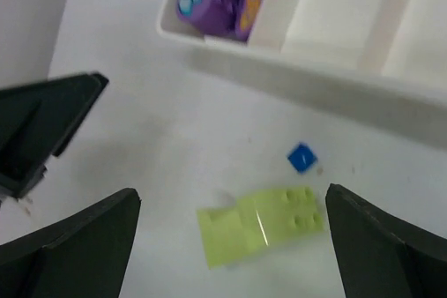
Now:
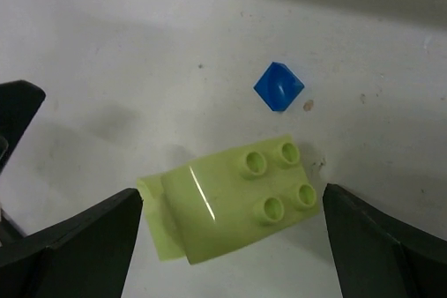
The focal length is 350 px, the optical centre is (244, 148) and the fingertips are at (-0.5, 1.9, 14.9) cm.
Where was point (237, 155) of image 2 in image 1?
[282, 193]
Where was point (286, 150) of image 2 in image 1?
[307, 193]
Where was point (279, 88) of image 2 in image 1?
[303, 158]
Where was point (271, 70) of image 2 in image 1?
[297, 146]
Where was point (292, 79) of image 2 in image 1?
[310, 154]
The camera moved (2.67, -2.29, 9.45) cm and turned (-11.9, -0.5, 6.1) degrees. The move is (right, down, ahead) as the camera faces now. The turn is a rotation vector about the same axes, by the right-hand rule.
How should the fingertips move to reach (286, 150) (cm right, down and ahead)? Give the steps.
In image 1: (307, 193)
Lens distortion: small
With the camera's turn undone = (307, 193) rotated by (11.9, 0.5, -6.1) degrees = (311, 113)
Parallax in y = 113 − 150 = -37 px
Pixels from centre = 113 − 148 = -35 px
Depth = (focal length × move down − pixels from centre × move ahead) / parallax = (350 × (-2.29) − (-35) × 9.45) / (-37) = (-801.5 − (-330.75)) / (-37) = -470.75 / (-37) = 12.7 cm
Right of the camera = (x − centre x) × depth / focal length = (286 − 244) × 12.7 / 350 = 1.5 cm
Down from the camera = (y − centre y) × depth / focal length = (150 − 148) × 12.7 / 350 = 0.1 cm
Offset = (right, down, depth) − fingertips = (1.5, 0.1, 12.7) − (-0.5, 1.9, 14.9) = (2.0, -1.8, -2.2) cm
If I closed now, would that point be between the fingertips? no
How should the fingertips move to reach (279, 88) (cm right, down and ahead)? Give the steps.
In image 1: (303, 158)
Lens distortion: small
With the camera's turn undone = (303, 158) rotated by (11.9, 0.5, -6.1) degrees = (304, 78)
Parallax in x = 304 − 279 = 25 px
Pixels from centre = 304 − 244 = 60 px
Depth = (focal length × move right − pixels from centre × move ahead) / parallax = (350 × 2.67 − 60 × 9.45) / 25 = (934.5 − 567) / 25 = 367.5 / 25 = 14.7 cm
Right of the camera = (x − centre x) × depth / focal length = (279 − 244) × 14.7 / 350 = 1.5 cm
Down from the camera = (y − centre y) × depth / focal length = (88 − 148) × 14.7 / 350 = -2.5 cm
Offset = (right, down, depth) − fingertips = (1.5, -2.5, 14.7) − (-0.5, 1.9, 14.9) = (2.0, -4.4, -0.2) cm
If I closed now, would that point be between the fingertips? no
